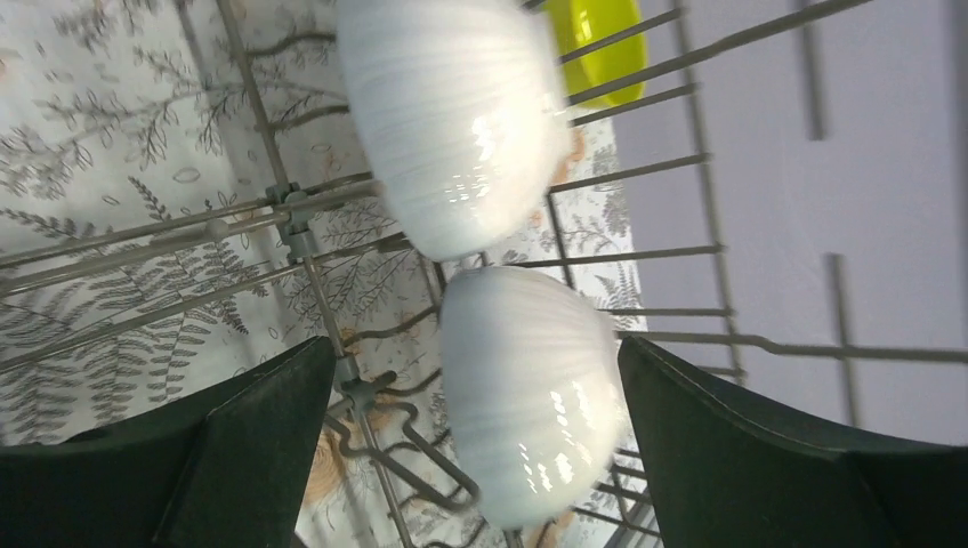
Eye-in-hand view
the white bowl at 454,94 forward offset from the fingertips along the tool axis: 6cm.
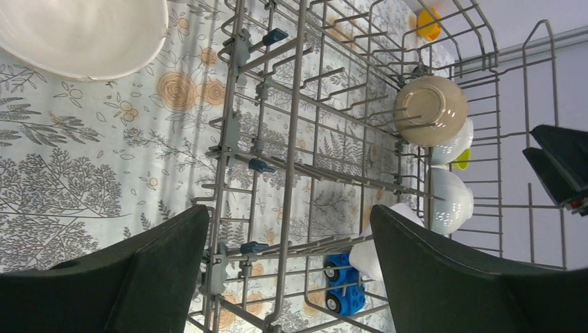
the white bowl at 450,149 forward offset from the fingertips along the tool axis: 27cm.
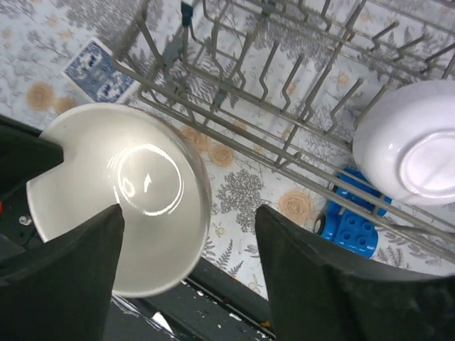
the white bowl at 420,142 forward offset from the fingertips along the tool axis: 9cm.
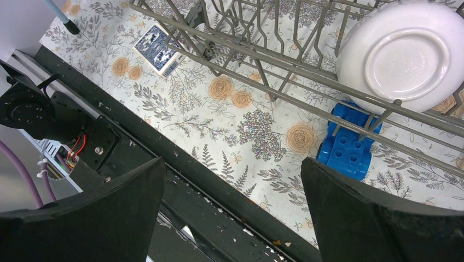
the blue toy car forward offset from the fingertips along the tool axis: 7cm.
